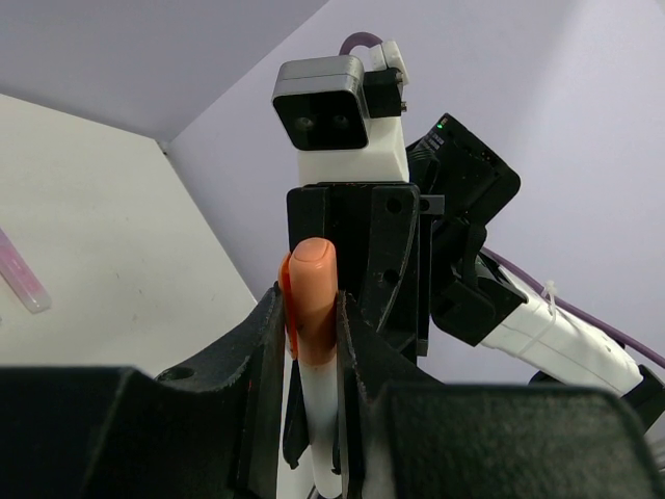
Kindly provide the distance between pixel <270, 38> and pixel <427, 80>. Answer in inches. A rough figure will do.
about 12 inches
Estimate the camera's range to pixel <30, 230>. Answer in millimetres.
about 457 millimetres
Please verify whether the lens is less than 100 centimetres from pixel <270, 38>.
yes
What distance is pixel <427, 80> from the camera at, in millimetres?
about 752 millimetres
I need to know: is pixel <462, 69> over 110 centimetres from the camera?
no
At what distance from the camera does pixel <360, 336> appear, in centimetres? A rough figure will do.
about 10 centimetres
